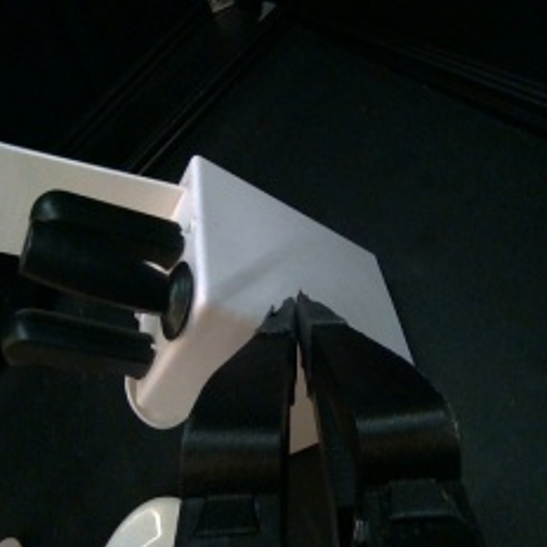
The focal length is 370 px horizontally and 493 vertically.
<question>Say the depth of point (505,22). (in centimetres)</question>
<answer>26.0cm</answer>
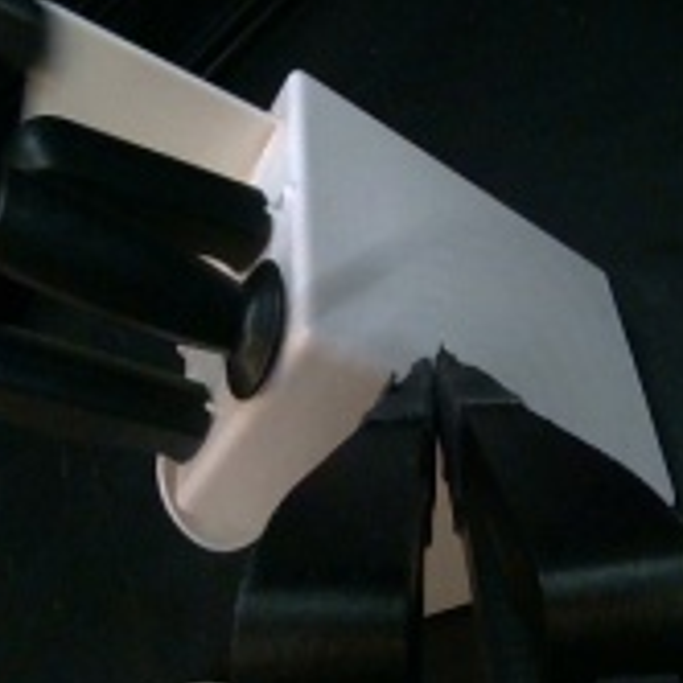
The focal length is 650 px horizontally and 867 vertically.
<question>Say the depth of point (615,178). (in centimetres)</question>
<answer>27.3cm</answer>
